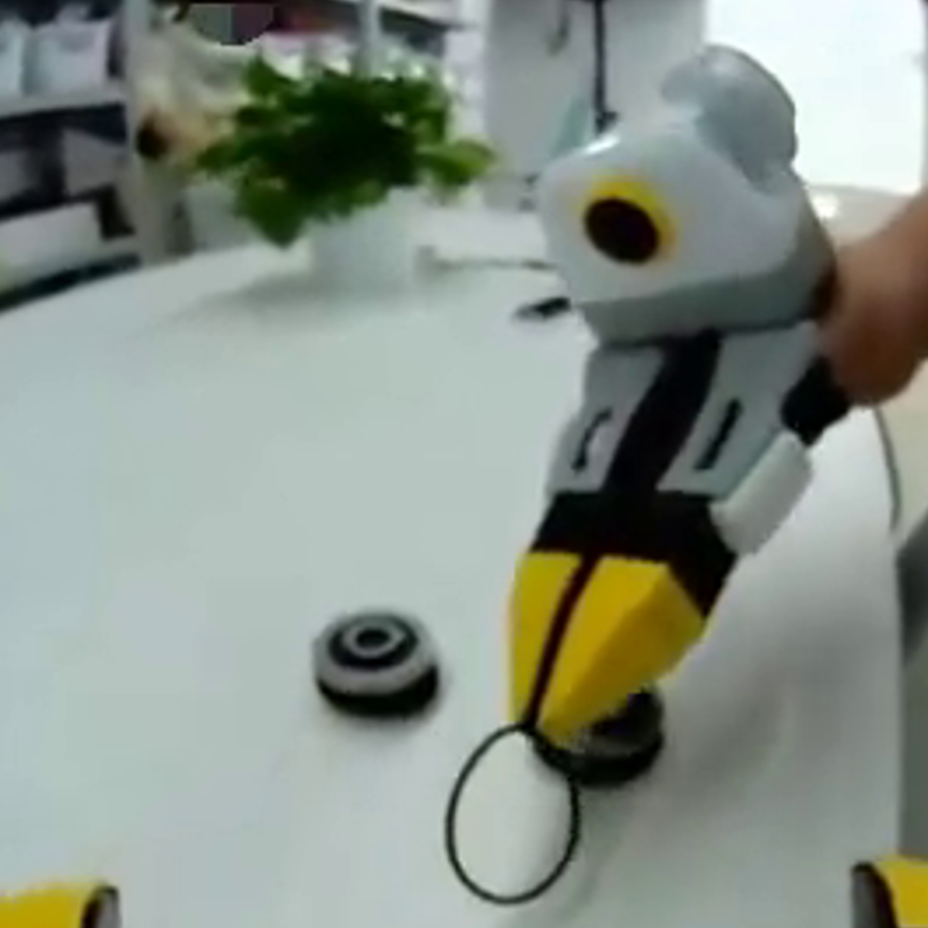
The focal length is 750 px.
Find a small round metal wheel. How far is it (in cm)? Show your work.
Position in the image: (376, 667)
Endpoints: (313, 665), (435, 665)
Apparent span = 435 - 313 = 122 px
Physical span ≈ 4.1 cm
Distance = focal length * physical span / apparent span = 750 * 4.1 / 122 = 25.2 cm
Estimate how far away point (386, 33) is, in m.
3.349
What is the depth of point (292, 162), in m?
0.770
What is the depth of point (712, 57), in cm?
17.4
